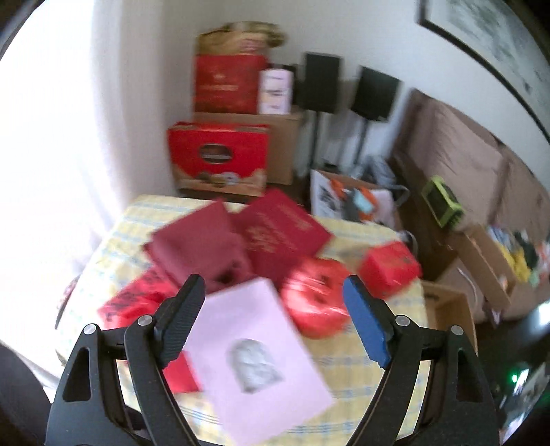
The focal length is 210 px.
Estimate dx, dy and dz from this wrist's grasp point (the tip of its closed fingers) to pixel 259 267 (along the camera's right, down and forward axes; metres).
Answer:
(-0.019, 0.029, 0.153)

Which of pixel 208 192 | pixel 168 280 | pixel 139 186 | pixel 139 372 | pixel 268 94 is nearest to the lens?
pixel 139 372

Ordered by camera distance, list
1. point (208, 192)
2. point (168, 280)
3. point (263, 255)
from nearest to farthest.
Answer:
point (168, 280), point (263, 255), point (208, 192)

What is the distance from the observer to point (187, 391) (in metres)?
0.166

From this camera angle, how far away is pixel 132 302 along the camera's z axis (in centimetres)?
23.0

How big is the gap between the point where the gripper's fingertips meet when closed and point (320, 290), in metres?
0.095

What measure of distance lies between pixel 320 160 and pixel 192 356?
40.45 inches

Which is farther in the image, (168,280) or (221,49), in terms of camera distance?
(221,49)

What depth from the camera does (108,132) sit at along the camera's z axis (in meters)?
0.289

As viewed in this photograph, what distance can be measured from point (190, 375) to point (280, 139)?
0.655m

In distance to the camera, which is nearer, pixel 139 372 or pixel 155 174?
pixel 139 372

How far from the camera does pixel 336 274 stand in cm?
21.5

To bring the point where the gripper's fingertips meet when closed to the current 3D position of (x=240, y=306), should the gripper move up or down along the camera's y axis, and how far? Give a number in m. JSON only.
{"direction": "down", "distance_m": 0.057}

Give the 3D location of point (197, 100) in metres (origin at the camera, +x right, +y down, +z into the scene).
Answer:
(-0.244, -0.388, 0.582)

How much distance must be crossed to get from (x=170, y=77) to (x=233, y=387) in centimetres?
65.8

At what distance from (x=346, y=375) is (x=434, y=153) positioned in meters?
0.868

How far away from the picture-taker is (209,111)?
60.8 cm

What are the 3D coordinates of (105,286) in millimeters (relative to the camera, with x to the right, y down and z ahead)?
(-268, 107, 251)

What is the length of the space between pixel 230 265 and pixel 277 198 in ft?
0.489

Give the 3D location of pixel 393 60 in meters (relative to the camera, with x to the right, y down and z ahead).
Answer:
(0.541, -0.722, 0.641)

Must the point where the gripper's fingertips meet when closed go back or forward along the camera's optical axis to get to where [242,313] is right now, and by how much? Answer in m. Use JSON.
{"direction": "forward", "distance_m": 0.076}

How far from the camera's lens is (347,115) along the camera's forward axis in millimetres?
872

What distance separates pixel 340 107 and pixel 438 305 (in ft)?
2.878

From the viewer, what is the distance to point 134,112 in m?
0.346

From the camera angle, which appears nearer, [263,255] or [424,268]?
[263,255]

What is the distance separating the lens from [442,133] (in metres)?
0.605

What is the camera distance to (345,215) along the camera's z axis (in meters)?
0.671
